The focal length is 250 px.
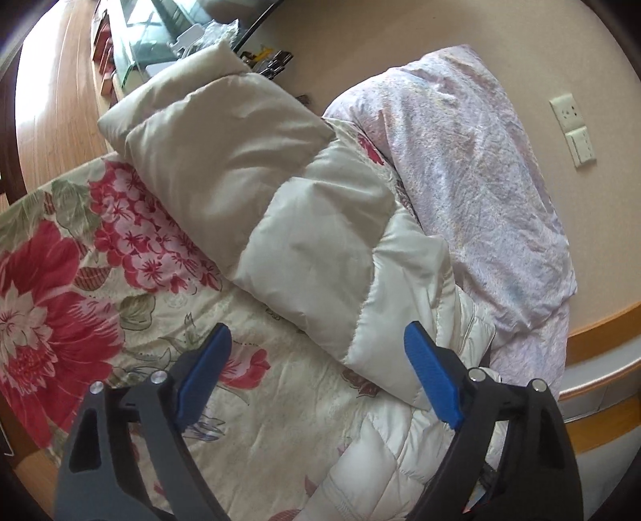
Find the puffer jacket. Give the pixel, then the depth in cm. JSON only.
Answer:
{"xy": [280, 209], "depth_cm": 15.1}

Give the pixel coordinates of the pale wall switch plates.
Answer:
(571, 128)

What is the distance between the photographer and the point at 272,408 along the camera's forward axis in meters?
0.134

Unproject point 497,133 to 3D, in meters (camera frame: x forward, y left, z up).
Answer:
(0.319, -0.330, 0.238)

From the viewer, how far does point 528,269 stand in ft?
1.233

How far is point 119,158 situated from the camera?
0.105m

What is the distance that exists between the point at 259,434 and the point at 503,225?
50.4 centimetres

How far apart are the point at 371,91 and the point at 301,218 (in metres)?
0.340

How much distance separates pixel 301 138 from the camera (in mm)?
173

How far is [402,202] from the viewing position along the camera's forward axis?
0.388m

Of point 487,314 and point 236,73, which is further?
point 487,314

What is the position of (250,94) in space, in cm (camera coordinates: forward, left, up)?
(14.1, 4.9, 11.9)

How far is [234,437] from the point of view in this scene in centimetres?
10.9

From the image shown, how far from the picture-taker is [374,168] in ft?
1.147

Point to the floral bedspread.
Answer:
(60, 289)

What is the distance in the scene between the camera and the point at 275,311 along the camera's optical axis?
14.4 cm

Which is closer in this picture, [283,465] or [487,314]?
[283,465]

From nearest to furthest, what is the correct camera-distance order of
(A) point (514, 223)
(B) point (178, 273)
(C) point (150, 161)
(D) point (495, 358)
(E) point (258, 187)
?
(C) point (150, 161) < (B) point (178, 273) < (E) point (258, 187) < (A) point (514, 223) < (D) point (495, 358)

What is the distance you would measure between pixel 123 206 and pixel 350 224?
0.156 meters

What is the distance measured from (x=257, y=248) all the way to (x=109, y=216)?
0.301 ft
